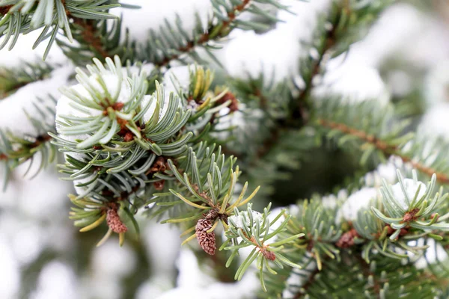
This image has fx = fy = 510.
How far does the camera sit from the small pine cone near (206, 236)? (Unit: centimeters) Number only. 25.9
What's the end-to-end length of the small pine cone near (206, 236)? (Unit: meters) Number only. 0.019
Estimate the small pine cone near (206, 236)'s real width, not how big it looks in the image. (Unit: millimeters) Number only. 9
